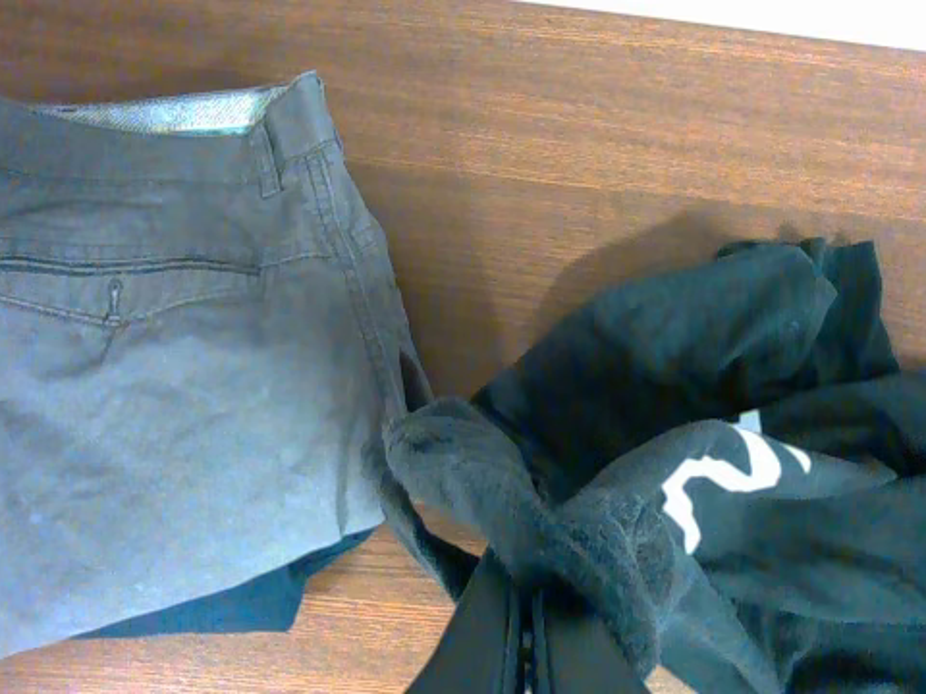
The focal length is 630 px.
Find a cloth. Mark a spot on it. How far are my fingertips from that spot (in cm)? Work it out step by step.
Where the fingertips would meet: pixel (528, 570), depth ≈ 9.5 cm
Cloth: pixel (166, 355), depth ≈ 29.6 cm
Forward = object depth - fingertip depth = 29.6 - 9.5 = 20.1 cm
Right of the fingertips ≈ -17.4 cm
Down from the fingertips ≈ -3.0 cm
Distance = √(forward² + right² + down²) = √(20.1² + (-17.4)² + (-3.0)²) = 26.8 cm
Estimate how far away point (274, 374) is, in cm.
29.8
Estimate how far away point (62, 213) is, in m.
0.315
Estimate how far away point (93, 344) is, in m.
0.296
